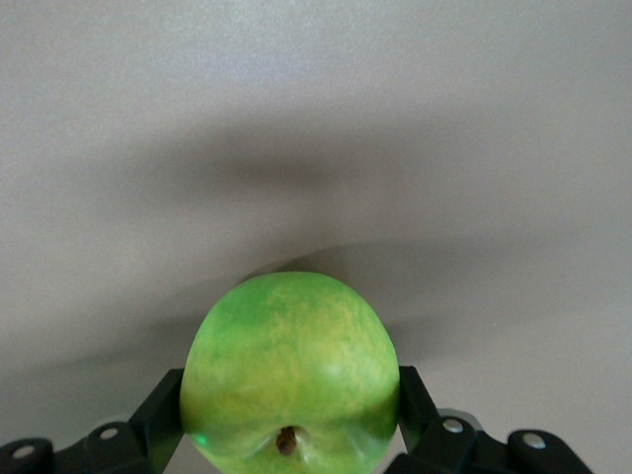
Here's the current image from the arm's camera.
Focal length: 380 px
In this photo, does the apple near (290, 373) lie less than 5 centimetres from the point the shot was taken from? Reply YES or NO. NO
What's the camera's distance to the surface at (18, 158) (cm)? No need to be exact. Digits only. 15
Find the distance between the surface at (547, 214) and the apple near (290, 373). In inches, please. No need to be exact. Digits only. 5
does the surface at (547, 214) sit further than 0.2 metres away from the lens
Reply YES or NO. NO
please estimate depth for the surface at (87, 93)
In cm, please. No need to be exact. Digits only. 14
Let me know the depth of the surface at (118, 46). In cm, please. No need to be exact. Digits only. 13
